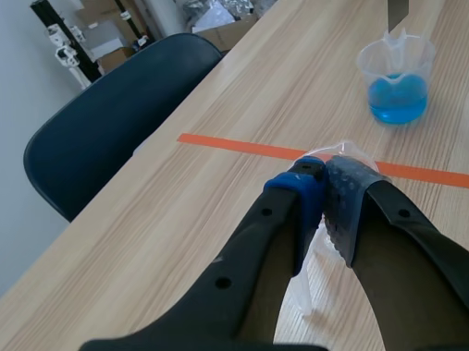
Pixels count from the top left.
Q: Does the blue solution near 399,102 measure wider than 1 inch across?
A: yes
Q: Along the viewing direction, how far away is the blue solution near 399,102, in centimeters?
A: 45.5 centimeters
